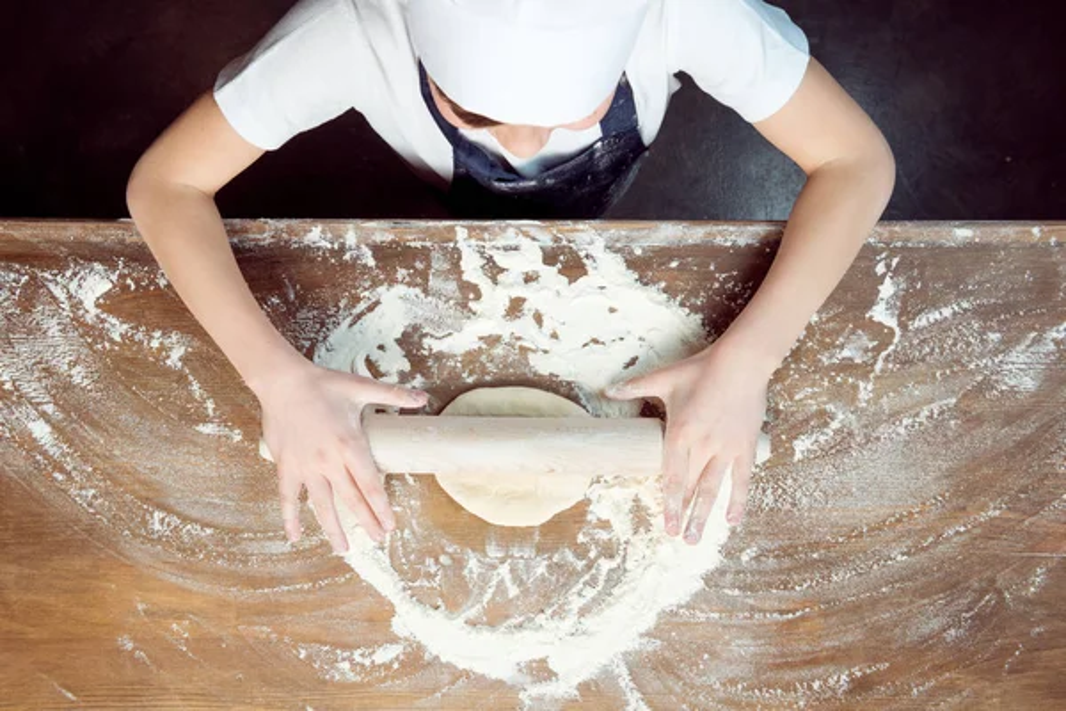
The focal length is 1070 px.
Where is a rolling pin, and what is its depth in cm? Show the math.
Location: (512, 445)
Endpoints: (260, 445), (661, 448)
Apparent size = √((661 − 260)² + (448 − 445)²) = 401 px
True size ≈ 31.2 cm
Depth = focal length × true size / apparent size = 1070 × 31.2 / 401 = 83.3 cm
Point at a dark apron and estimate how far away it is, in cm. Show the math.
Location: (549, 185)
Endpoints: (452, 182), (638, 160)
Apparent size = √((638 − 452)² + (182 − 160)²) = 187 px
True size ≈ 16.8 cm
Depth = focal length × true size / apparent size = 1070 × 16.8 / 187 = 96.1 cm
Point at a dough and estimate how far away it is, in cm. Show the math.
Location: (523, 487)
Endpoints: (509, 388), (519, 525)
Apparent size = √((519 − 509)² + (525 − 388)²) = 137 px
True size ≈ 11.3 cm
Depth = focal length × true size / apparent size = 1070 × 11.3 / 137 = 88.3 cm
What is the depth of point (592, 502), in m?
0.90
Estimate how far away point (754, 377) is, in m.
0.84
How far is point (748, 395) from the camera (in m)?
0.85
